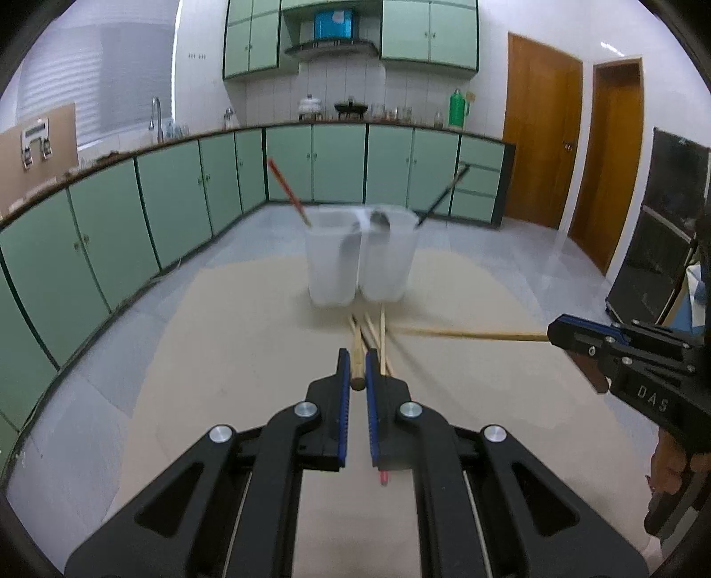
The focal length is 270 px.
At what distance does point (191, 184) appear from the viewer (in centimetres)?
138.8

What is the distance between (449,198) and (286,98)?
6.515 feet

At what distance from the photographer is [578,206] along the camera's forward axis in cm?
207.3

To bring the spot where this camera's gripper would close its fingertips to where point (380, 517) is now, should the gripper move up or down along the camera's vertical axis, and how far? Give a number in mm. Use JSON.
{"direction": "down", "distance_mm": 149}

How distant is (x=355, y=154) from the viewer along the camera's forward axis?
2045mm

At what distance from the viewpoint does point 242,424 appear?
0.758 ft

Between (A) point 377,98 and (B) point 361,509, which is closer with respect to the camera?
(B) point 361,509

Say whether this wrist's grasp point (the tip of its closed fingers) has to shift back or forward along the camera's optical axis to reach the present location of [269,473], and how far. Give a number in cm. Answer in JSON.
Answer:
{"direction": "back", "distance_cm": 8.0}

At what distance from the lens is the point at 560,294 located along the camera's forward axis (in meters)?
1.35

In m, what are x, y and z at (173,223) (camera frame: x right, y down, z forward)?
(-1.099, -0.405, 1.335)

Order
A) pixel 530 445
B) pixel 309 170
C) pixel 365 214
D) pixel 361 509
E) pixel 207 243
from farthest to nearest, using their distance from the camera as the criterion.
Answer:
pixel 309 170, pixel 207 243, pixel 365 214, pixel 530 445, pixel 361 509

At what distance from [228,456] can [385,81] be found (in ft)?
9.43

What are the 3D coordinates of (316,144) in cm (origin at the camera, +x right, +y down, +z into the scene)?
(-34.6, -123.9, 205.5)

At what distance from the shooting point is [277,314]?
37.2 cm

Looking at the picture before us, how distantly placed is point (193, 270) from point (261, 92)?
87.60 inches

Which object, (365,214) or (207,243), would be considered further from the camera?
(207,243)

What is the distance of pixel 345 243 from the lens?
1.069 feet

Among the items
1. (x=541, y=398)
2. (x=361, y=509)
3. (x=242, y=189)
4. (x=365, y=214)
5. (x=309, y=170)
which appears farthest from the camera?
(x=309, y=170)

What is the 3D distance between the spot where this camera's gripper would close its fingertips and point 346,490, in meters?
0.14

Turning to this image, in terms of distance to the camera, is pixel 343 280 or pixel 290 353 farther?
pixel 343 280

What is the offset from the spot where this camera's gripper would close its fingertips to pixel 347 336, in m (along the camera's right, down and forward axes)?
(-0.012, 0.023, 0.212)

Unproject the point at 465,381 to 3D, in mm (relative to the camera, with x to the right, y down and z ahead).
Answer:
(125, 104, 285)

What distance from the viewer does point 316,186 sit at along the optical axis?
7.507ft

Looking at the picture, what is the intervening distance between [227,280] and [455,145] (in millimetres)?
2023

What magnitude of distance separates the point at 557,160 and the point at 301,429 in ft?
10.41

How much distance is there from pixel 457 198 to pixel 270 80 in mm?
2324

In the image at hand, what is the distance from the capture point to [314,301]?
38.3 centimetres
